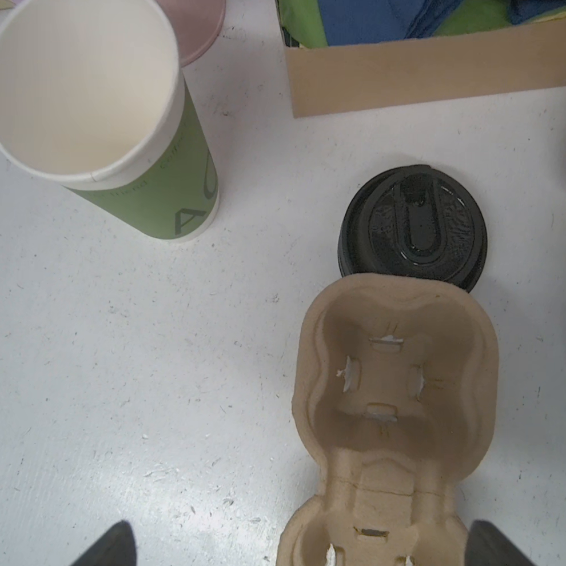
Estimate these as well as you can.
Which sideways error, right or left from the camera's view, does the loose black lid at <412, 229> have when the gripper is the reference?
right
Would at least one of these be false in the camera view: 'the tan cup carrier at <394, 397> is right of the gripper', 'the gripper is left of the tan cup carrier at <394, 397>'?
no
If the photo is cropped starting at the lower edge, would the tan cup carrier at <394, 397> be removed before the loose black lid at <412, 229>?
yes
